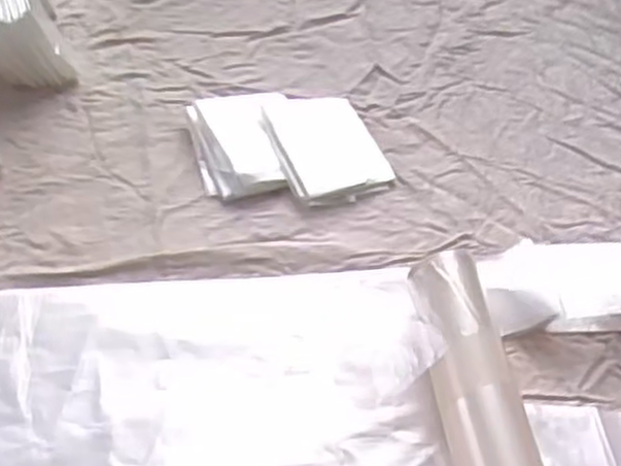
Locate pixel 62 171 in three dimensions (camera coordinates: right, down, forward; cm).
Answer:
(-15.8, -3.9, 50.5)

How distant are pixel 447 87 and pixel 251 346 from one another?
0.272 metres

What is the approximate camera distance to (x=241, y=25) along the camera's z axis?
62.7 centimetres

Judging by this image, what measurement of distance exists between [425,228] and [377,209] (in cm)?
3.3

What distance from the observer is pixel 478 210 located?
499 mm

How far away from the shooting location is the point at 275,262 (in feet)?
1.519

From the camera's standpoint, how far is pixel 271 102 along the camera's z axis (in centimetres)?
54.1

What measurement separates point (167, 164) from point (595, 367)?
0.289 meters

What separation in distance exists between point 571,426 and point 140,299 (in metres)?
0.239

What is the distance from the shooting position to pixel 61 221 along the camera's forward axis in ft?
1.558

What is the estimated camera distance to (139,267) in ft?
1.474

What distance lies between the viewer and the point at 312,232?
48.4 centimetres

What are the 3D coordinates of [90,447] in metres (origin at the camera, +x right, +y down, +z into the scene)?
(-0.105, 0.102, 0.377)

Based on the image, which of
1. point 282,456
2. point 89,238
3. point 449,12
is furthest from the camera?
point 449,12

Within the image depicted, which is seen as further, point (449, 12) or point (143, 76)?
point (449, 12)

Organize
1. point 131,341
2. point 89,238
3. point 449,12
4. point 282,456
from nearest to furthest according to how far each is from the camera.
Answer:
point 282,456, point 131,341, point 89,238, point 449,12

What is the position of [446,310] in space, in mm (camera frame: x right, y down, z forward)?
(71, 41, 408)

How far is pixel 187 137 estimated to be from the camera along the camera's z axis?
530 mm

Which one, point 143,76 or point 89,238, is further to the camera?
point 143,76

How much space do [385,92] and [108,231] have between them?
0.755ft

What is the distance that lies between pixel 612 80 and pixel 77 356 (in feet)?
1.454

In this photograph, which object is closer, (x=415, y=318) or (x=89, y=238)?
(x=415, y=318)

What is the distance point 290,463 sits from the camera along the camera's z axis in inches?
14.89
